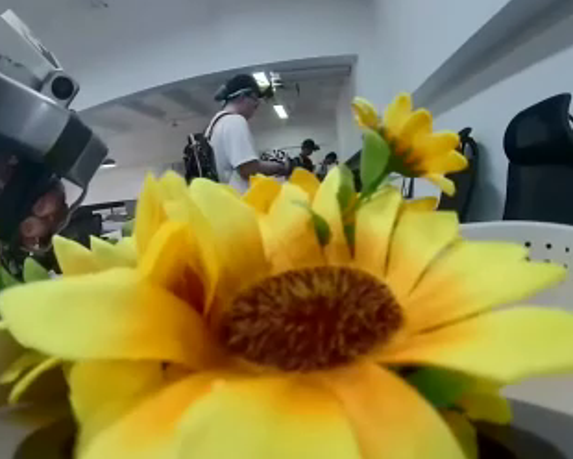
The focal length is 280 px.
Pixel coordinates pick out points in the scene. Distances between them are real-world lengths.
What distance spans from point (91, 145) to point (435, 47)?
157.7cm

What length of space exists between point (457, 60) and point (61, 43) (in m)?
4.037

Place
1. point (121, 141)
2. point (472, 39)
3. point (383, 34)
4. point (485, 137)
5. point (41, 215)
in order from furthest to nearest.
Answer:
1. point (121, 141)
2. point (383, 34)
3. point (485, 137)
4. point (472, 39)
5. point (41, 215)

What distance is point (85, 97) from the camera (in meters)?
2.606

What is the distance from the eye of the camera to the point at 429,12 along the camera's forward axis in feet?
3.656

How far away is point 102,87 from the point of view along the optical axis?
256.9 cm

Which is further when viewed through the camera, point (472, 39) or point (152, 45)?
point (152, 45)

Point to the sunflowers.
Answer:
(302, 315)

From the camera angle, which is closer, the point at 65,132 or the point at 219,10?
the point at 65,132

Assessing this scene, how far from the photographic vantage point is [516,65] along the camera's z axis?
2.586ft

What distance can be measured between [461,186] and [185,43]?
2.706 meters

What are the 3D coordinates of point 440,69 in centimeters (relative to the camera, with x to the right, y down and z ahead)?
(75.0, -79.3, 117.7)

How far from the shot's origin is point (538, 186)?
649mm

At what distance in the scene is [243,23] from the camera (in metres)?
2.302

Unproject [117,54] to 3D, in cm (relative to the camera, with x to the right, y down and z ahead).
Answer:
(-179.5, -188.9, 247.9)

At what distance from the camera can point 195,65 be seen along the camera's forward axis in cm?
243.0

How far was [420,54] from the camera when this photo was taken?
4.397 feet

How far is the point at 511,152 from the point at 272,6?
2.523 meters
